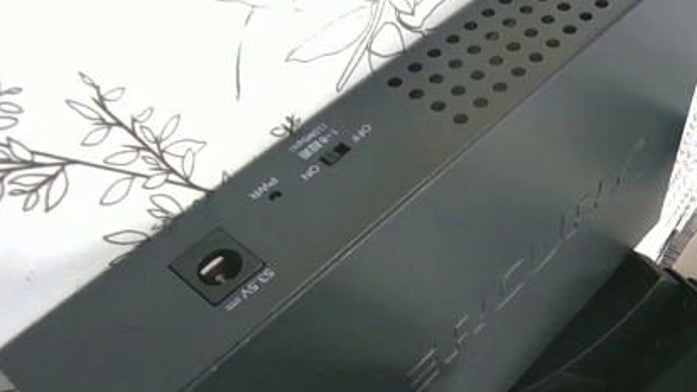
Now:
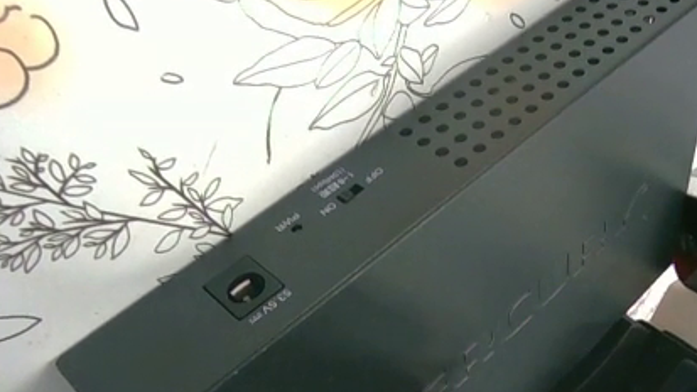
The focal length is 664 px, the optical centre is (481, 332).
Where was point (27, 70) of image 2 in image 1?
out of view
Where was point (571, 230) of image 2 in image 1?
[565, 189]
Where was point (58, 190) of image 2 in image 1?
out of view
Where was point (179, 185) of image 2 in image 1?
[130, 121]
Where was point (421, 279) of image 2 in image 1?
[414, 241]
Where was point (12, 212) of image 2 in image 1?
out of view
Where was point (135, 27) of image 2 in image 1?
out of view
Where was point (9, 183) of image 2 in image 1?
out of view
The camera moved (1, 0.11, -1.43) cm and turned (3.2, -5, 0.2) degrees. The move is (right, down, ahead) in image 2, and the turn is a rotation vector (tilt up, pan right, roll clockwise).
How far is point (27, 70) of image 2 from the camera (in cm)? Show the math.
In image 1: out of view, so can't triangulate
Depth by eye ≈ 8.1 cm
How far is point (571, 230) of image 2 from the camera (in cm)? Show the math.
In image 1: (565, 189)
Lens distortion: small
Without the rotation = (565, 189) rotated by (-3.2, 5, -0.2) degrees = (623, 225)
Shift in x = 623 − 571 = 52 px
Pixels from centre = 623 − 481 = 142 px
Depth = (focal length × move right − pixels from centre × move ahead) / shift = (664 × 1 − 142 × (-1.43)) / 52 = (664 − (-203.06)) / 52 = 867.06 / 52 = 16.7 cm
